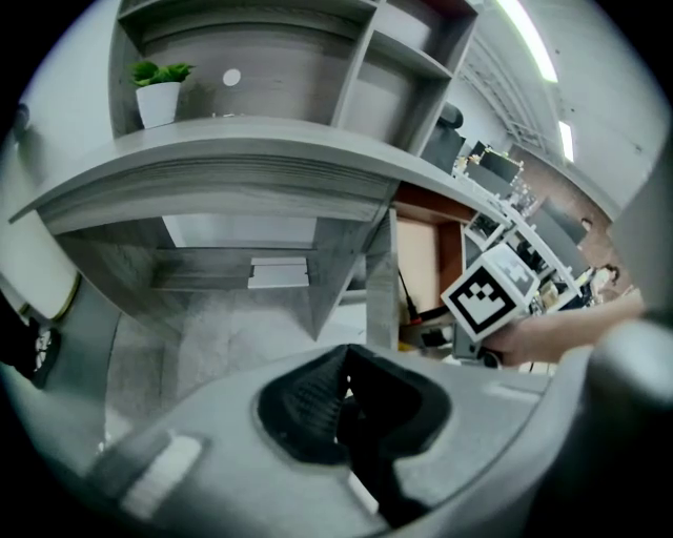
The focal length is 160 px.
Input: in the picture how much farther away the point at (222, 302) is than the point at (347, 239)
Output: 339 mm.
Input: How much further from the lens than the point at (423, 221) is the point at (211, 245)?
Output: 289 mm.
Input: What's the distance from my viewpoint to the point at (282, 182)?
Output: 136 mm.
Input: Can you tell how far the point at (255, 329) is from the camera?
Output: 628 mm.
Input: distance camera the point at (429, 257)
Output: 301 mm.
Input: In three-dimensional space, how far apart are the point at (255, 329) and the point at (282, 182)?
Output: 696 mm.
